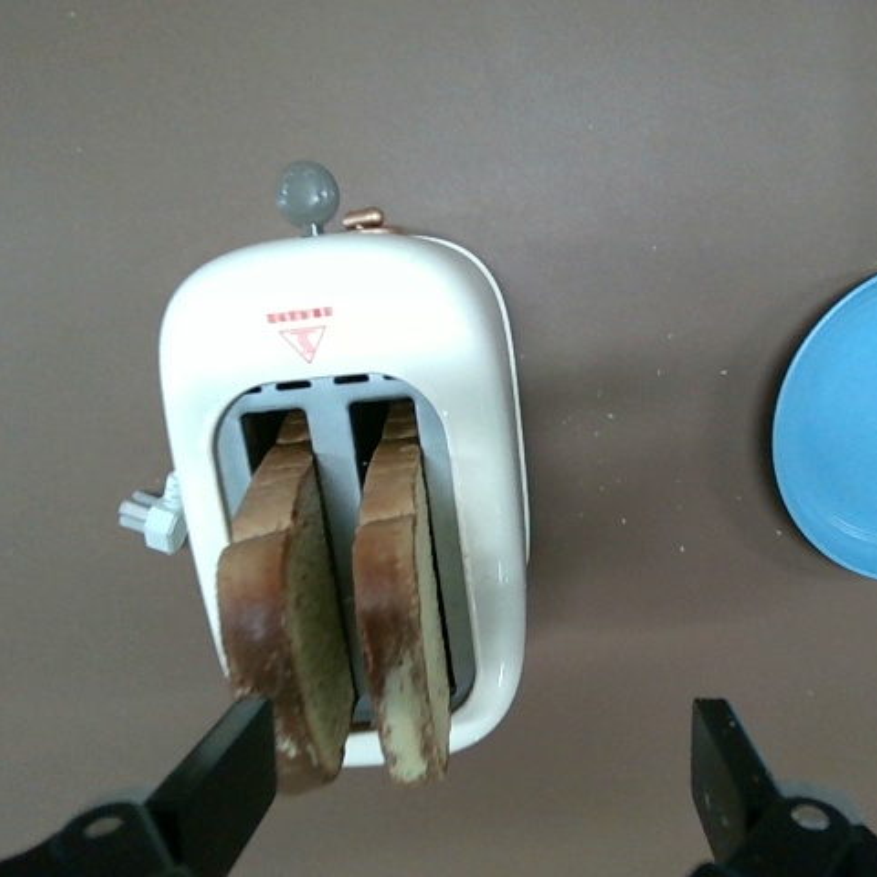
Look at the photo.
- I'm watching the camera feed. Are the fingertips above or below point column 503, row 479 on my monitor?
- Below.
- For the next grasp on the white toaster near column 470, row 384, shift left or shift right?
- Left.
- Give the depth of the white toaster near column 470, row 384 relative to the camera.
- Approx. 26.7 centimeters.
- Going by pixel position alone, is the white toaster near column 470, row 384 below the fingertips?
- No.
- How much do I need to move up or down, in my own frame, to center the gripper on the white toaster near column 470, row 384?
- 7.6 centimeters up.
